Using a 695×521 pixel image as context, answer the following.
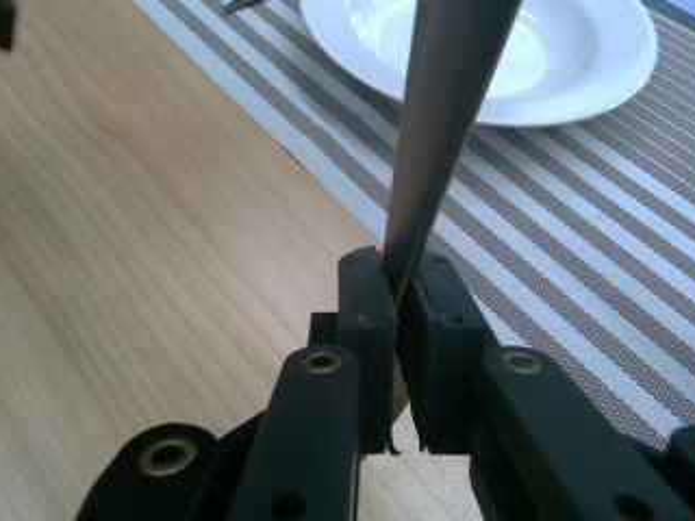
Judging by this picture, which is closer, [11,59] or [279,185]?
[279,185]

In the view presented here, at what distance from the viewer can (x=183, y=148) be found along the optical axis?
253 mm

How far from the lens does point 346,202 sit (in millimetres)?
240

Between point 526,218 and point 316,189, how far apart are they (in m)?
0.11

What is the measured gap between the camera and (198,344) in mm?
197

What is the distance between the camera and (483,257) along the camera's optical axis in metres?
0.23

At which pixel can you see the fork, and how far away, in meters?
(437, 131), 0.065 meters

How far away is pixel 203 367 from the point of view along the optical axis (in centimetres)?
19.3

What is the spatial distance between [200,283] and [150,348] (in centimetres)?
3.5

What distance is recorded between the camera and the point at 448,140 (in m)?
0.06

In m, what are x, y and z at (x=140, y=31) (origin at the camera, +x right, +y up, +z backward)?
(-0.134, 0.148, -0.304)

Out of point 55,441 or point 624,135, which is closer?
point 55,441

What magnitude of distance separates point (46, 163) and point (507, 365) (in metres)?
0.26

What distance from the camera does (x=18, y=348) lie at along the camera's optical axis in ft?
0.63

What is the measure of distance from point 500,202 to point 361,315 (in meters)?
0.19

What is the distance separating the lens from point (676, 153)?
0.27 meters

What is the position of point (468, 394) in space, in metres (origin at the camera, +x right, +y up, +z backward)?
(0.020, -0.022, -0.077)

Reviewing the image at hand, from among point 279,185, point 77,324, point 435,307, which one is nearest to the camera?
point 435,307
